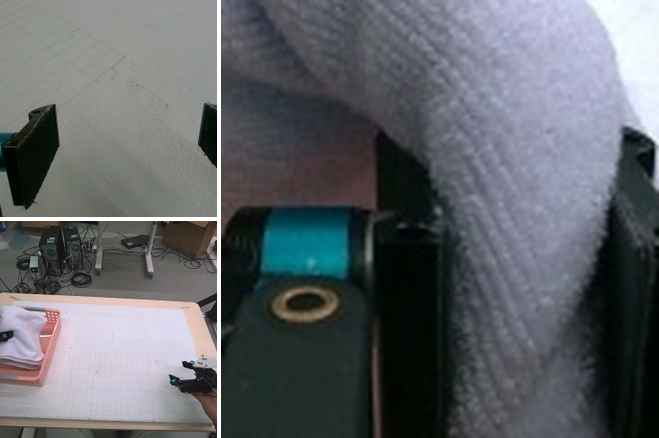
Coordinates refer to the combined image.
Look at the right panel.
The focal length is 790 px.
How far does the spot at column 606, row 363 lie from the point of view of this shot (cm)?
8.7 cm
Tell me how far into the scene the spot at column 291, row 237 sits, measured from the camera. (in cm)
8.2 cm
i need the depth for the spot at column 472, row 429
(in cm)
8.3 cm
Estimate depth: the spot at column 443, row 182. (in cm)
8.0 cm
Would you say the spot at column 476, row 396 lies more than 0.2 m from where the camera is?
no
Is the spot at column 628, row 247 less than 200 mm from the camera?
yes
